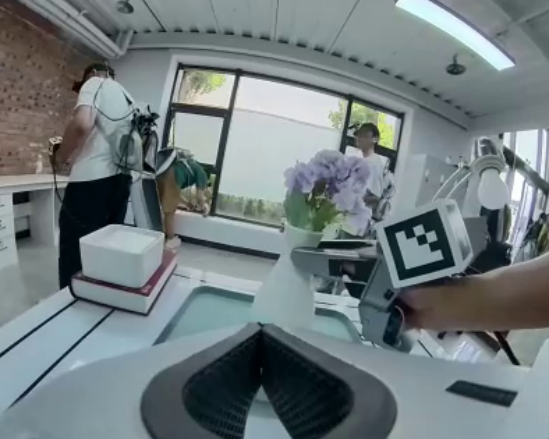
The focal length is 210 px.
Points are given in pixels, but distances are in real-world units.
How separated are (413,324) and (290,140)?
2.954 meters

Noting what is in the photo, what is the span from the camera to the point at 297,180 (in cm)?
26.8

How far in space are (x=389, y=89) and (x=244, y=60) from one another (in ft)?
6.576

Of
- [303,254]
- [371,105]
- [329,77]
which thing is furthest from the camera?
[371,105]

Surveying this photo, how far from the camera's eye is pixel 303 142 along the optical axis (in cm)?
289.5

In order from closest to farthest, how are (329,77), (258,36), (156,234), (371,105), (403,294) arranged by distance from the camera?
(403,294), (156,234), (258,36), (329,77), (371,105)

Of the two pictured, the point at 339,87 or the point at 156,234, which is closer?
the point at 156,234

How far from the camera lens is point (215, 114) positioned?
2.726 m

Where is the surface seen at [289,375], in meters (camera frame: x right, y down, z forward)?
(0.007, 0.066, 0.077)

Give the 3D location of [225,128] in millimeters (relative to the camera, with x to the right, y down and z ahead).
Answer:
(-682, -1278, 2766)

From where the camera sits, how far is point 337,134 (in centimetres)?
290.3

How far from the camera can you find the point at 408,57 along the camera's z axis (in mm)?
1940

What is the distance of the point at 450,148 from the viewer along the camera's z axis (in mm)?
2784

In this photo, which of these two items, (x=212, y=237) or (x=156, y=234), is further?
(x=212, y=237)

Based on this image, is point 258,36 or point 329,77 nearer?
point 258,36

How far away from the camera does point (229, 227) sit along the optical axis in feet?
9.066

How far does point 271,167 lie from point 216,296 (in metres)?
2.651

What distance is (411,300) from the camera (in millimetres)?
192

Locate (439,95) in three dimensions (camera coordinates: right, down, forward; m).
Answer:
(2.486, -1.841, 2.457)

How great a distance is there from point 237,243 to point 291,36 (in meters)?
2.766

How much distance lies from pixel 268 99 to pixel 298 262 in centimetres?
304.1

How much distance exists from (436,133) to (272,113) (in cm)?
256.1

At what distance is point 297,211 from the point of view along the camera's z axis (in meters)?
0.275
